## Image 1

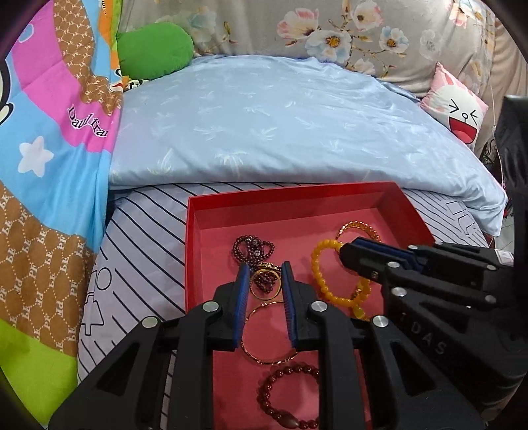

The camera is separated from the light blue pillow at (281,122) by 30.3 centimeters.
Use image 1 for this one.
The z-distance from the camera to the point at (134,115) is 30.6 centimeters.
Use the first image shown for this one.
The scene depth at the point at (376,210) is 24.2 centimeters.
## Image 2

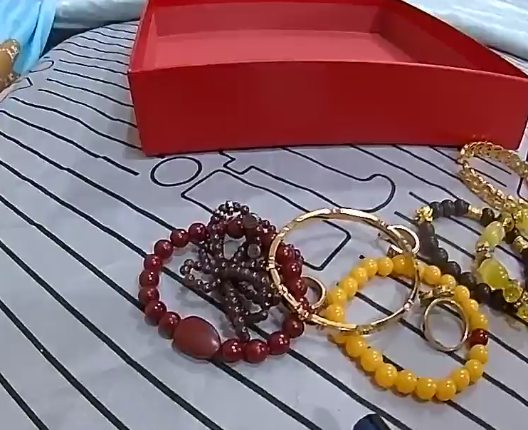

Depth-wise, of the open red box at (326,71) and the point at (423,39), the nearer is the open red box at (326,71).
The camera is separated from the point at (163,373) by 13.2 centimeters.
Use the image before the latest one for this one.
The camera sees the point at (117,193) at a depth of 22.9 centimeters.
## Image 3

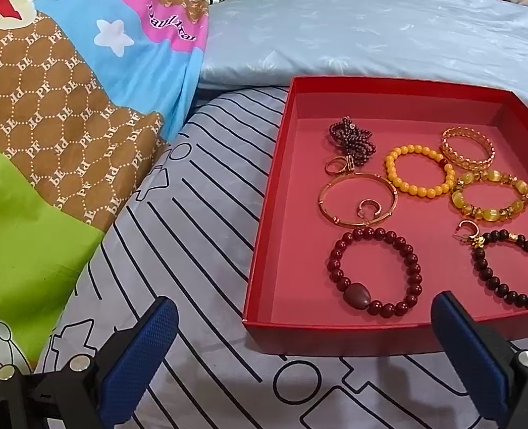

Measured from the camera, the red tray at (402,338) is 12.3 centimeters away.
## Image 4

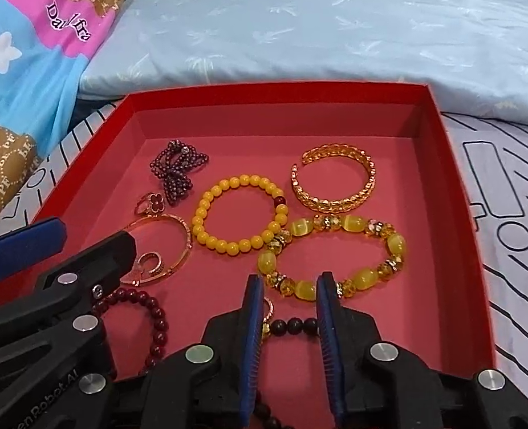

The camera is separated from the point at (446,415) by 6.2 centimeters.
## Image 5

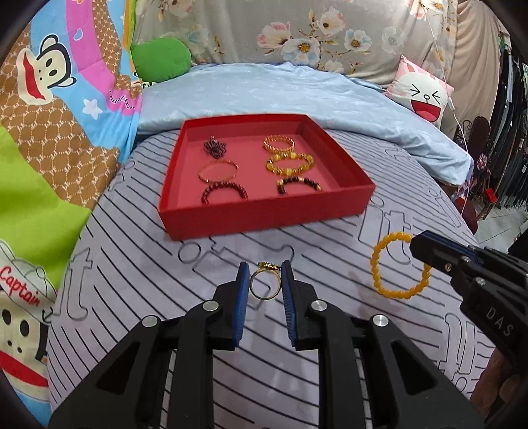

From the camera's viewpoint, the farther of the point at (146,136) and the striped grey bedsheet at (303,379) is the point at (146,136).
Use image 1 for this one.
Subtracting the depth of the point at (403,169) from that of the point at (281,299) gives -9.5 centimeters.
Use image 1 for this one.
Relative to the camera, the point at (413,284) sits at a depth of 7.9 centimeters.
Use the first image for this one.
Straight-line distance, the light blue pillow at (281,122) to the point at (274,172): 12.2 centimeters.
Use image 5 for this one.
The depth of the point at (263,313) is 16.4 centimeters.
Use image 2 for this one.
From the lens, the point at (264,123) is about 22.3 centimeters away.
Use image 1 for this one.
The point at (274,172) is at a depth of 23.4 centimeters.
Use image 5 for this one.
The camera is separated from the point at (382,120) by 47.7 centimeters.
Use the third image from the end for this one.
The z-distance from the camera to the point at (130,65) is 33.9 centimeters.
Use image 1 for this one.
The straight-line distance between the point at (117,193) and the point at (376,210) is 35.5 centimeters.
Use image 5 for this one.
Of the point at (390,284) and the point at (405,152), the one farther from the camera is the point at (405,152).
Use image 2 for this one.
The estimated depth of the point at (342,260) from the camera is 17.5 centimeters.
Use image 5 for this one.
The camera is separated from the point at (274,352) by 14.1 centimeters.
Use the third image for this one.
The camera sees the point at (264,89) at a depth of 36.1 centimeters.
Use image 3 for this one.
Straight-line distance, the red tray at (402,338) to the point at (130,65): 40.2 centimeters.
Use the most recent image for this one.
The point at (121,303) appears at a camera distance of 15.1 centimeters.
